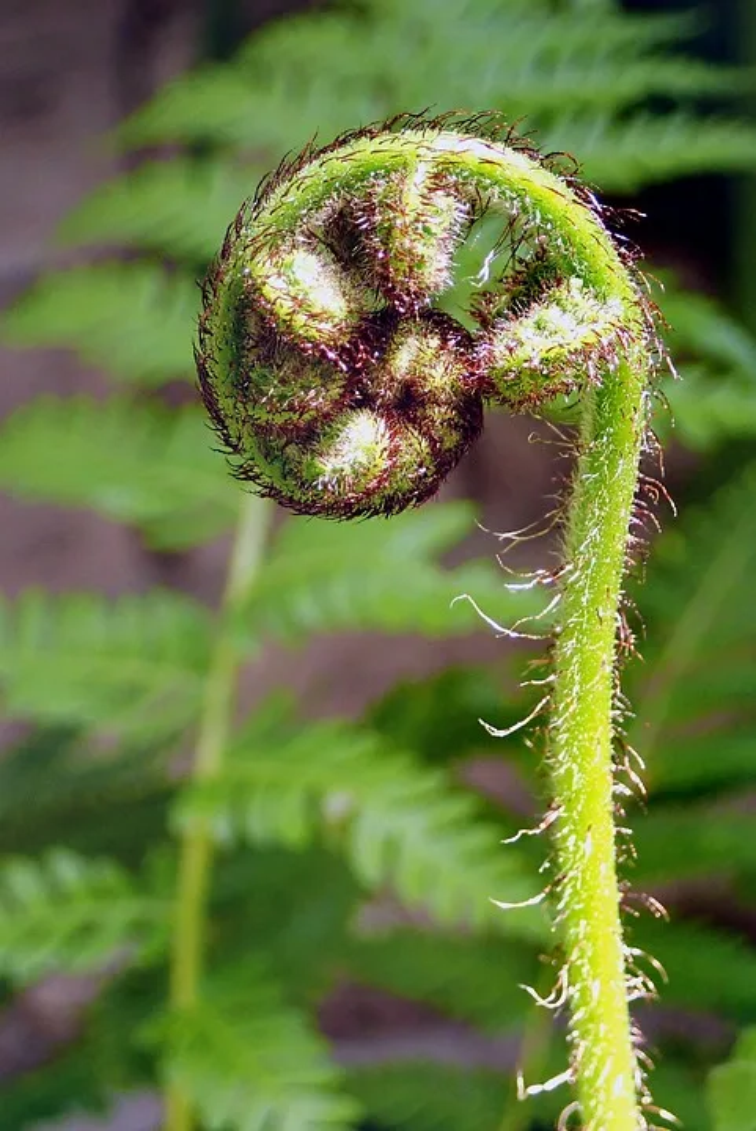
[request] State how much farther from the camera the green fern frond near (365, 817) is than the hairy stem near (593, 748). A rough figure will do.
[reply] approx. 15 centimetres
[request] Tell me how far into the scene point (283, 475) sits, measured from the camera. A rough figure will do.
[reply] approx. 17 centimetres
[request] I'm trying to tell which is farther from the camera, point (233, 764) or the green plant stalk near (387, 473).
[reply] point (233, 764)
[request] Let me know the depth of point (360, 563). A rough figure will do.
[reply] approx. 35 centimetres
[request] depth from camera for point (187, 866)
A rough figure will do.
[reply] approx. 32 centimetres
